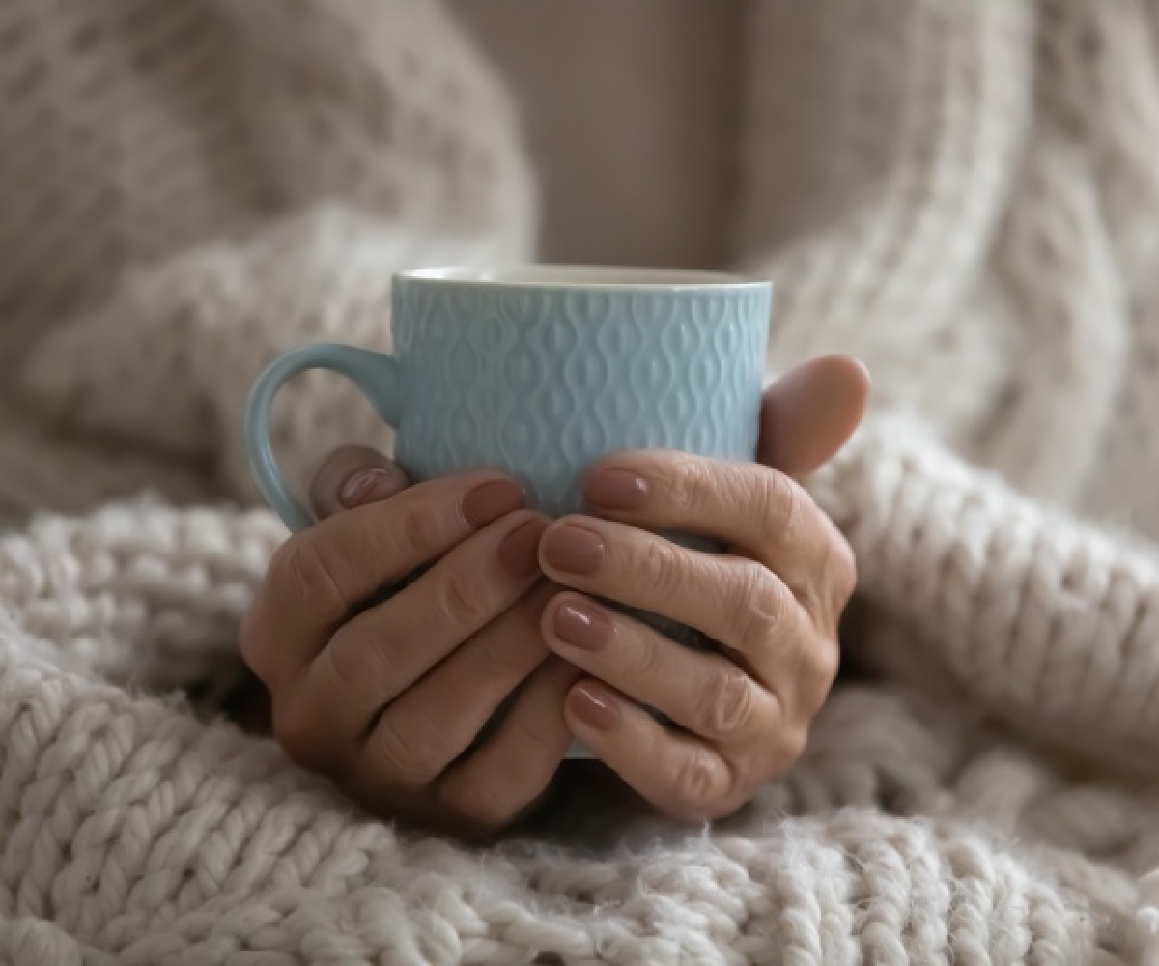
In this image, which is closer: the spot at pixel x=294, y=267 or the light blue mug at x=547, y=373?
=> The light blue mug at x=547, y=373 is closest.
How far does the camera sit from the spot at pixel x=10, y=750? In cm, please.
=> I'd estimate 49.4 cm.
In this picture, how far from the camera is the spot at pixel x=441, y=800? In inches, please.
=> The camera is 20.3 in from the spot at pixel x=441, y=800.
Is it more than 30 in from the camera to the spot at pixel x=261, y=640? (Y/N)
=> N
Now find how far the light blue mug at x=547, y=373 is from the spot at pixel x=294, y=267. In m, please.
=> Somewhere around 0.197 m.
